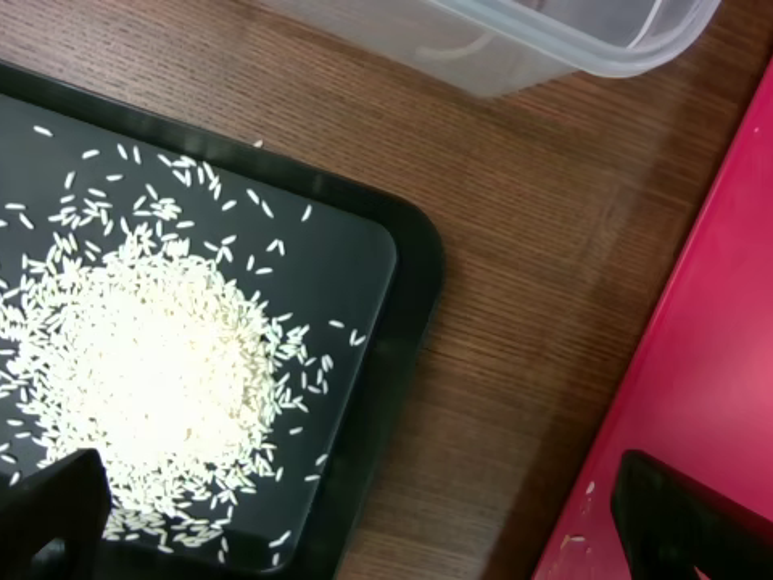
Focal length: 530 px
Is the target, the red serving tray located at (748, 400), left or right of where the fingers are?
Answer: right
Give the depth of the red serving tray relative to the camera. Report lengths in centimetres. Digits only.
Answer: 24.2
